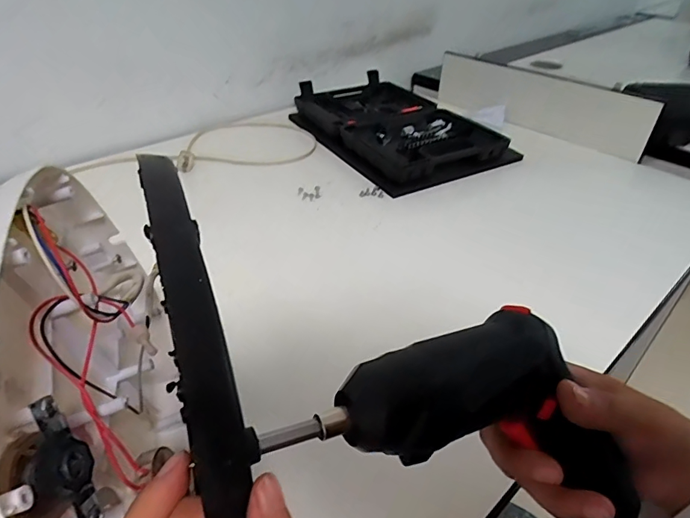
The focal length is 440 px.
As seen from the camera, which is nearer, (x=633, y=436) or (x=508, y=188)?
(x=633, y=436)

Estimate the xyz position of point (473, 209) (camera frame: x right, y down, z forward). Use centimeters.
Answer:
(21.4, -8.3, 73.7)

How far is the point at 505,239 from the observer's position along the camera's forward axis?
0.814 metres

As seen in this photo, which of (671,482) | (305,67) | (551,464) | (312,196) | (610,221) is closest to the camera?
(551,464)

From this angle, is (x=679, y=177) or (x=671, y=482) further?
(x=679, y=177)

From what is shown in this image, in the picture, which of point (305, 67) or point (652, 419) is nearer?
point (652, 419)

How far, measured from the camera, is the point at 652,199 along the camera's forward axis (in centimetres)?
70.9

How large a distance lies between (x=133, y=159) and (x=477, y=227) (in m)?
0.573

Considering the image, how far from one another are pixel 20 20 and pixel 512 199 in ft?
2.694

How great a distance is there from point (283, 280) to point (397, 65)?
841 mm

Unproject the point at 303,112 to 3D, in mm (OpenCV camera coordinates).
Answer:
(-73, -261, 786)

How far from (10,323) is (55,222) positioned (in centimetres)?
8.0

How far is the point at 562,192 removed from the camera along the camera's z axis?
724 mm

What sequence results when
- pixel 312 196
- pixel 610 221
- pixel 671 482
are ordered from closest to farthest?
pixel 671 482 < pixel 312 196 < pixel 610 221

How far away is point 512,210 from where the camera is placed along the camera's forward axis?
0.759m

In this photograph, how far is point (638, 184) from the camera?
68.9cm

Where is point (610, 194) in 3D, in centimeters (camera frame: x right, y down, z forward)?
(42.8, -10.3, 71.2)

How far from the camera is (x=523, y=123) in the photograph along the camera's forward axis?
787 mm

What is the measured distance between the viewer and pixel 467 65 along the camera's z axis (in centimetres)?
83.6

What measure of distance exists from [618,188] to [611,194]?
0.014 meters

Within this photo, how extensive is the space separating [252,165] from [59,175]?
42.0 centimetres

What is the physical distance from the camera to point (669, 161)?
2.411 ft

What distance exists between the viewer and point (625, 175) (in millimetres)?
691
